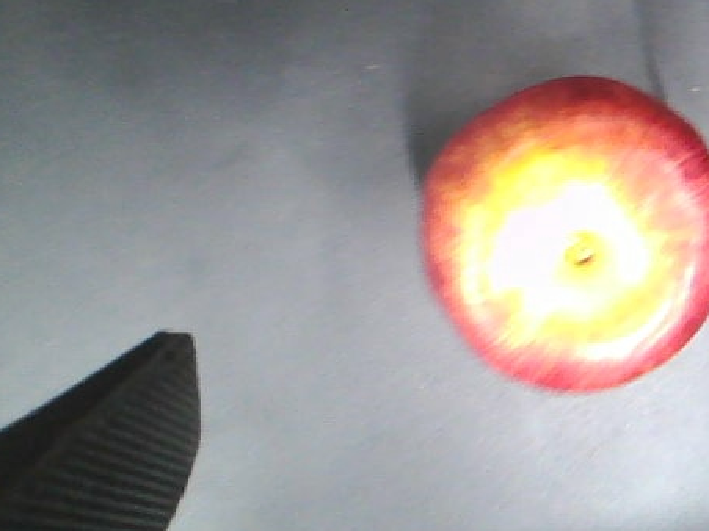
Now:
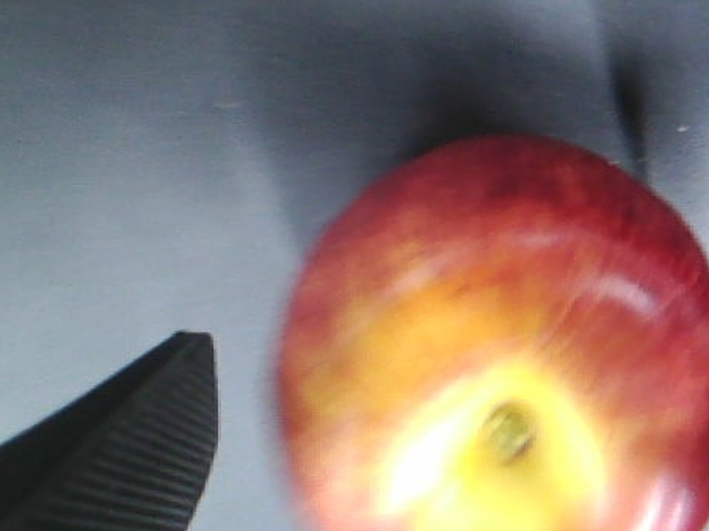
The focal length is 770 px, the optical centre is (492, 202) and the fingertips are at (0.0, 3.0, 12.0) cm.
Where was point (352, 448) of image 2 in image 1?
[478, 246]
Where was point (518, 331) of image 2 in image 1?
[590, 172]
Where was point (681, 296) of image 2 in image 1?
[690, 158]
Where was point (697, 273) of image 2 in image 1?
[700, 148]
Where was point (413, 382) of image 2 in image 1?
[524, 203]
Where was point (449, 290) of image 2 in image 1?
[548, 147]
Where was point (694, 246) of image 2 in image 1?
[698, 138]
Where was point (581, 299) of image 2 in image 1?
[628, 156]
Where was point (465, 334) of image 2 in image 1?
[558, 173]
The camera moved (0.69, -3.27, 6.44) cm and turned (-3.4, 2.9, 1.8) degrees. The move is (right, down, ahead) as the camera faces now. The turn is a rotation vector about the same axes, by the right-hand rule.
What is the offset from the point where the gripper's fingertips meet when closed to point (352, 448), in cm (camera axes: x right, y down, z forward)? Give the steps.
Match in image 1: (478, 246)
Lens distortion: small
With the camera's turn undone = (478, 246) rotated by (3.4, -2.9, -1.8) degrees = (440, 201)
Shift in y = 201 - 448 = -247 px
Pixels from centre = 201 - 202 = -1 px
Depth = (focal length * move down - pixels from centre * move ahead) / shift = (770 * (-3.27) - (-1) * 6.44) / (-247) = (-2517.9 - (-6.44)) / (-247) = -2511.46 / (-247) = 10.2 cm
Right of the camera = (x - centre x) * depth / focal length = (352 - 492) * 10.2 / 770 = -1.9 cm
Down from the camera = (y - centre y) * depth / focal length = (448 - 202) * 10.2 / 770 = 3.3 cm
From the fingertips = (right, down, depth) - fingertips = (-1.9, 3.3, 10.2) - (0.0, 3.0, 12.0) = (-1.9, 0.3, -1.8) cm
If I closed now, would that point be between the fingertips? yes
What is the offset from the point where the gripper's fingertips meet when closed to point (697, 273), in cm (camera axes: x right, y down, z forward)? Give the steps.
Match in image 1: (700, 148)
Lens distortion: small
With the camera's turn undone = (700, 148) rotated by (3.4, -2.9, -1.8) degrees = (657, 97)
Shift in y = 97 - 273 = -176 px
Pixels from centre = 97 - 202 = -105 px
Depth = (focal length * move down - pixels from centre * move ahead) / shift = (770 * (-3.27) - (-105) * 6.44) / (-176) = (-2517.9 - (-676.2)) / (-176) = -1841.7 / (-176) = 10.5 cm
Right of the camera = (x - centre x) * depth / focal length = (697 - 492) * 10.5 / 770 = 2.8 cm
Down from the camera = (y - centre y) * depth / focal length = (273 - 202) * 10.5 / 770 = 1.0 cm
From the fingertips = (right, down, depth) - fingertips = (2.8, 1.0, 10.5) - (0.0, 3.0, 12.0) = (2.8, -2.0, -1.5) cm
If I closed now, would that point be between the fingertips? no
